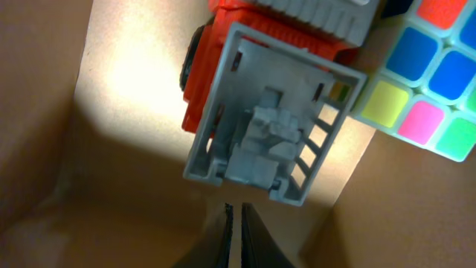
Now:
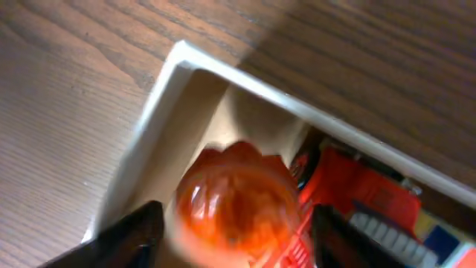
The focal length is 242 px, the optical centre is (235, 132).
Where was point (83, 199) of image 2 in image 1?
out of view
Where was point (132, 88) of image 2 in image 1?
out of view
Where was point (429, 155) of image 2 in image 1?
out of view
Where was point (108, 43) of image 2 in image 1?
out of view
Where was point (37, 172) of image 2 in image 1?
out of view
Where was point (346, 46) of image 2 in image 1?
out of view
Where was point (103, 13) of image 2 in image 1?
out of view
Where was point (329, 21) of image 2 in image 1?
out of view
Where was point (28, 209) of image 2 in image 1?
out of view
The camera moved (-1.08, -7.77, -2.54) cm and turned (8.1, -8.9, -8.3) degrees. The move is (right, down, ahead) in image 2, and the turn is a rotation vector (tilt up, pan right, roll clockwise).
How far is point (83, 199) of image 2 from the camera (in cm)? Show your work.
In image 1: out of view, so can't triangulate
Estimated depth: about 18.1 cm
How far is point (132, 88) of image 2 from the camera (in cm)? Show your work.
In image 1: out of view, so can't triangulate
Estimated depth: about 16.2 cm
